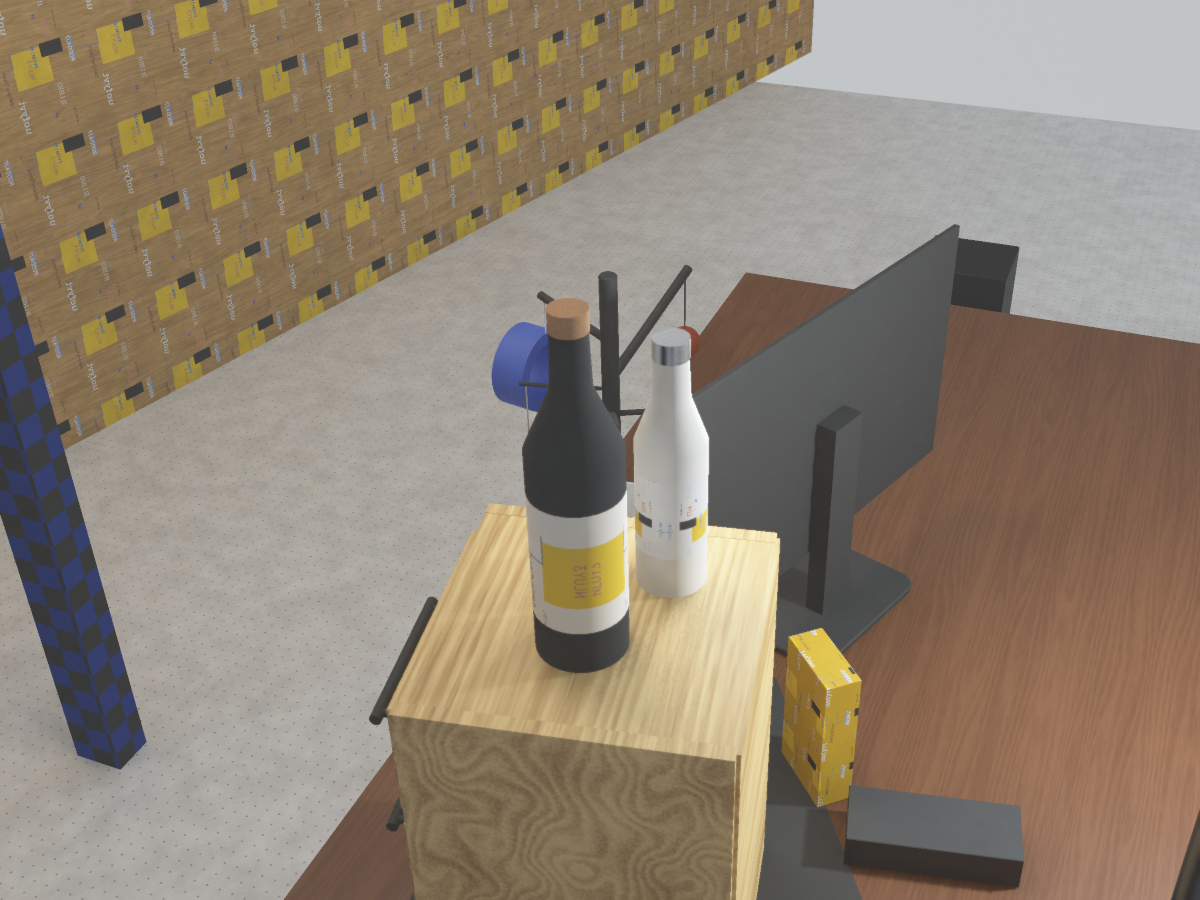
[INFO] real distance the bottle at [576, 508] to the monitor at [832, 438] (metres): 0.66
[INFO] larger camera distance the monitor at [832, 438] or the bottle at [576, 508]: monitor
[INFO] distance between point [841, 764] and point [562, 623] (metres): 0.53
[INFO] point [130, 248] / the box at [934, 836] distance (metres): 2.78
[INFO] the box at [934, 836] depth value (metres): 1.42
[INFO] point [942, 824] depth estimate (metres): 1.44
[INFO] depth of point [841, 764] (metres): 1.49
